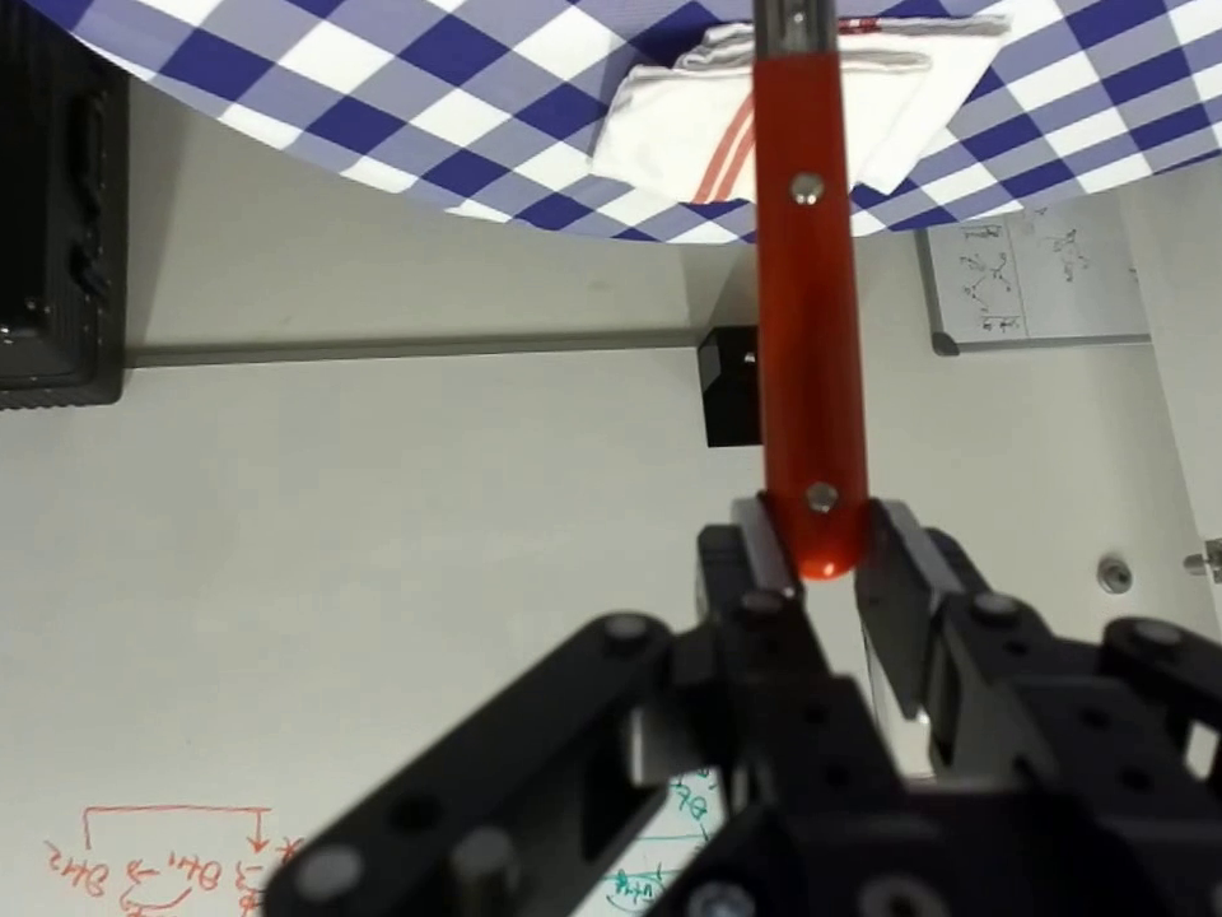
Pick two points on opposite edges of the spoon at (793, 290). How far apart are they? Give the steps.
Real span ~ 1.7 cm
Endpoints: (757, 292), (855, 287)
Span in pixels = sqrt((855 - 757)**2 + (292 - 287)**2) = 98 px
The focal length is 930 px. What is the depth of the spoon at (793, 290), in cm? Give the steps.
Depth = focal length * real span / span in pixels = 930 * 1.7 / 98 = 16.1 cm
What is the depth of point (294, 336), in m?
1.29
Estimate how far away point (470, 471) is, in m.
1.27
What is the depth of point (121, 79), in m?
1.24
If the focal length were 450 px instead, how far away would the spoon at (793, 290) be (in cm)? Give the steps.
Depth = focal length * real span / span in pixels = 450 * 1.7 / 98 = 7.8 cm
